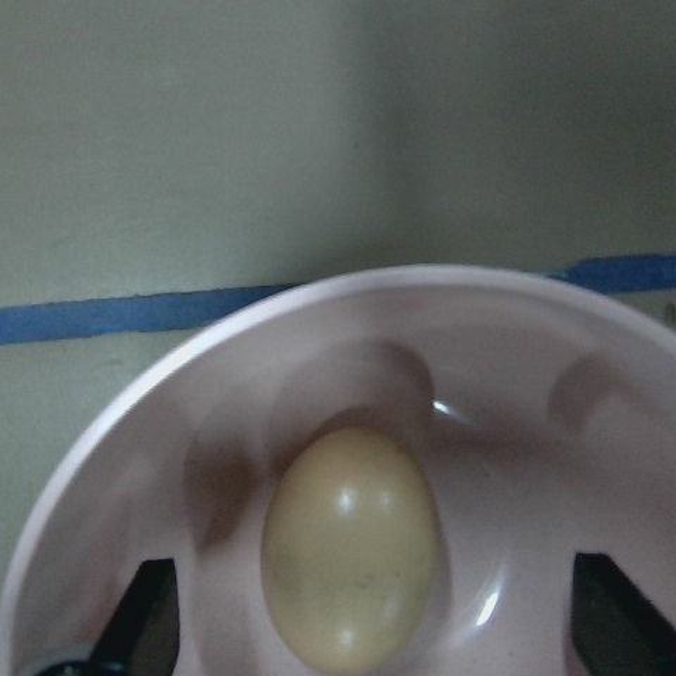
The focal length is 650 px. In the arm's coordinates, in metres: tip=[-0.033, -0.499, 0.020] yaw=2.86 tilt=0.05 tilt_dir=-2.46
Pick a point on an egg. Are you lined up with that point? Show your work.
Egg: at (351, 534)
Where the gripper would land: (369, 574)
Offset right in the picture ≈ -0.005 m
Offset up in the picture ≈ 0.015 m
Picture right, in the arm's axes = (cos(yaw), sin(yaw)) = (cos(2.86), sin(2.86)) = (-0.961, 0.278)
Picture up, in the arm's axes = (-sin(yaw), cos(yaw)) = (-0.278, -0.961)
Move = offset right × picture right + offset up × picture up = -0.005 × (-0.961, 0.278) + 0.015 × (-0.278, -0.961) = (0.001, -0.016) m
Target = tip + move = (-0.033, -0.499) + (0.001, -0.016) = (-0.032, -0.515) m
Length of the move = √(0.001² + (-0.016)²) = 0.016 m
Lined up (within 0.02 m)? 0.016 < 0.02, so yes
